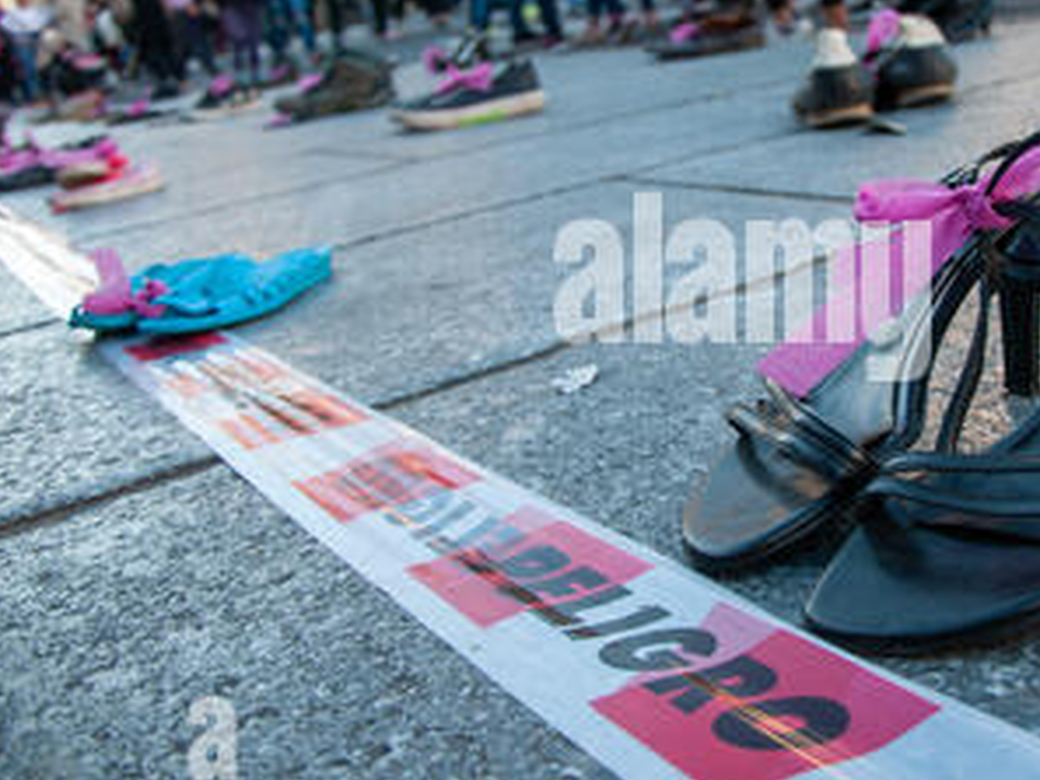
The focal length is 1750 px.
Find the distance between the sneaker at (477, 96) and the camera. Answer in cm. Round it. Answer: About 255 cm from the camera.
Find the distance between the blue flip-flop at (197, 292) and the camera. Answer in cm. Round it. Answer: About 137 cm from the camera.
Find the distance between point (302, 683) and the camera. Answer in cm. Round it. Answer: About 78 cm from the camera.
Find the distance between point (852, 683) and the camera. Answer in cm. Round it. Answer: About 74 cm from the camera.
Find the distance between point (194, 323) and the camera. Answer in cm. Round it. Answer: About 132 cm from the camera.
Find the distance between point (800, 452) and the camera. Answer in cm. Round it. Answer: About 84 cm from the camera.
